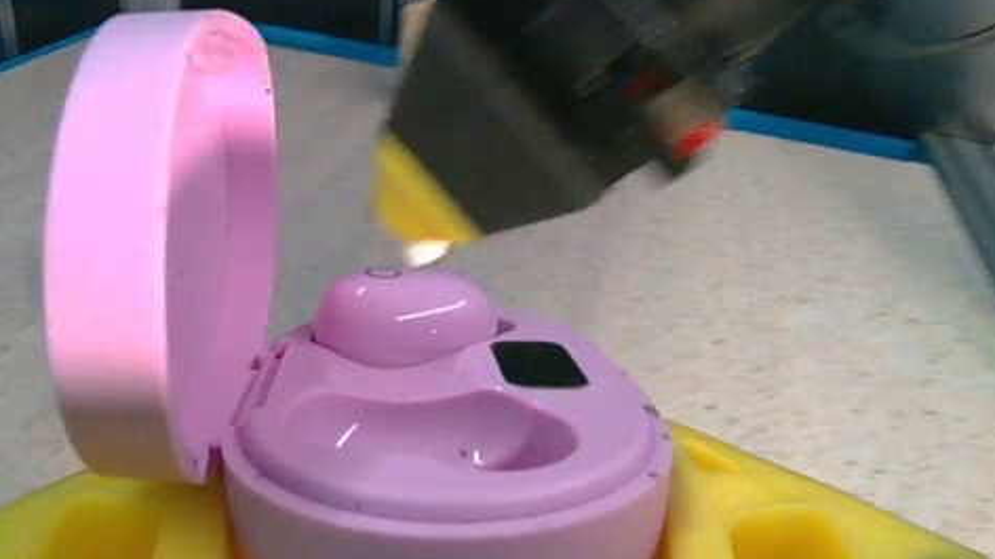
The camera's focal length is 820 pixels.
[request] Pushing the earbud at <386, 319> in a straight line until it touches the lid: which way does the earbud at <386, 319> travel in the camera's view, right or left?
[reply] Left.
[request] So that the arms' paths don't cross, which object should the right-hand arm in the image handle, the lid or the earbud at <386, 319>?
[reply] The earbud.
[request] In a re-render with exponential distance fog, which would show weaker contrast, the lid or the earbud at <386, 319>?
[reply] The earbud.
